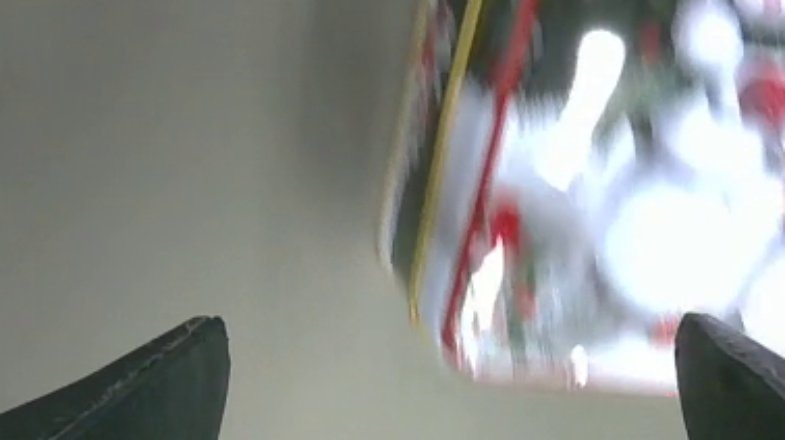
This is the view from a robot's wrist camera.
Q1. How much further along its pointing direction must the tool tip go to reach the level of the lid @ (x=746, y=148)?
A1. 1.8 in

Q2. Relative to the gripper, how far over to the left or right is the lid @ (x=746, y=148)?
A2. right: 2.5 in

